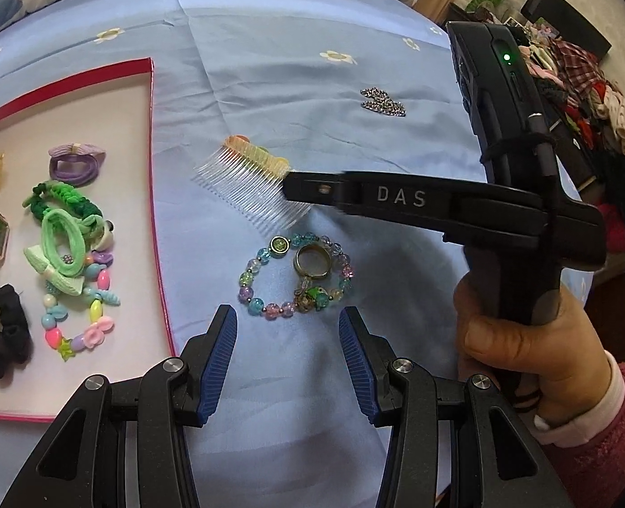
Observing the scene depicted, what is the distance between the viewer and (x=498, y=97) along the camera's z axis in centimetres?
7.8

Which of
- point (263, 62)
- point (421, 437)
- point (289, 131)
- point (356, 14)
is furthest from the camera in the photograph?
point (356, 14)

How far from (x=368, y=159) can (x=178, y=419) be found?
23.3 centimetres

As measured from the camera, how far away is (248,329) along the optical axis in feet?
0.472

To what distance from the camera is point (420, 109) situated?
1.029 ft

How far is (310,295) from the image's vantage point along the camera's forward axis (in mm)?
162

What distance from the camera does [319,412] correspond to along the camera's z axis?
5.19 inches

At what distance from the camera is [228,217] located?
169 mm

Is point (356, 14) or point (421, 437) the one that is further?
point (356, 14)

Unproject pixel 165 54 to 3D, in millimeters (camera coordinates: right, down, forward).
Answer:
(-161, -225, 219)

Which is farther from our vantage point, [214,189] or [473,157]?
[473,157]

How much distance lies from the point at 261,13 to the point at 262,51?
0.523 ft

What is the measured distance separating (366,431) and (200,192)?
0.593 ft

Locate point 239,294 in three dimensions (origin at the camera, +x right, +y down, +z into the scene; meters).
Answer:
(-0.041, 0.023, 0.151)

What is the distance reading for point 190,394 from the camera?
0.223 ft

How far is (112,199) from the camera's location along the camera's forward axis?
0.480 feet

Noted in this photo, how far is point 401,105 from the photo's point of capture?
304mm

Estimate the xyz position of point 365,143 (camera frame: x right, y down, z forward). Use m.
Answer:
(0.051, -0.103, 0.243)

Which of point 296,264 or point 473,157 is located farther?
point 473,157

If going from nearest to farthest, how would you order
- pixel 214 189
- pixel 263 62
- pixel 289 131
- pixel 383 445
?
1. pixel 383 445
2. pixel 214 189
3. pixel 289 131
4. pixel 263 62

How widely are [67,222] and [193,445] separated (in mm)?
138

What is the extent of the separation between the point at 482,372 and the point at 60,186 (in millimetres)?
277

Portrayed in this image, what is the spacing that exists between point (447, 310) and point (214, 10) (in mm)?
507
